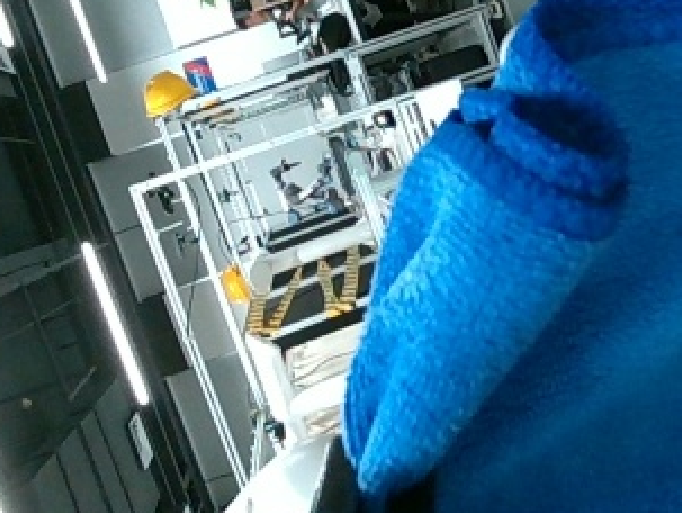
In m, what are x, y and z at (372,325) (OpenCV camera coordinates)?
(0.005, 0.011, 0.144)

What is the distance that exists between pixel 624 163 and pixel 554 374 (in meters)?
0.047

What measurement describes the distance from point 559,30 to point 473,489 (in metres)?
0.080

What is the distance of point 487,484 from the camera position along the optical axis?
0.502 ft

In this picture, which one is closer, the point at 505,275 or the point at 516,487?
the point at 505,275

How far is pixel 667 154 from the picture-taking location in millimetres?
151

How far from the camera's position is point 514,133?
0.406 feet

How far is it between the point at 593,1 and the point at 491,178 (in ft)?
0.146

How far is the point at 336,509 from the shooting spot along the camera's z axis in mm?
138

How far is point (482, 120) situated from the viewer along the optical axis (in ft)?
0.430

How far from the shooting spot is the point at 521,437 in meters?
0.154

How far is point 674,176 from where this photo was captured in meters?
0.152

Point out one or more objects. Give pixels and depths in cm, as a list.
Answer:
- towel (638,320): 15.4 cm

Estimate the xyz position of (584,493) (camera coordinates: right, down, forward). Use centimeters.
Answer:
(4.4, 4.3, 15.9)

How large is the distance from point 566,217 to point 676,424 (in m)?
0.063

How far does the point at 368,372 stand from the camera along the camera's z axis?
5.72 inches
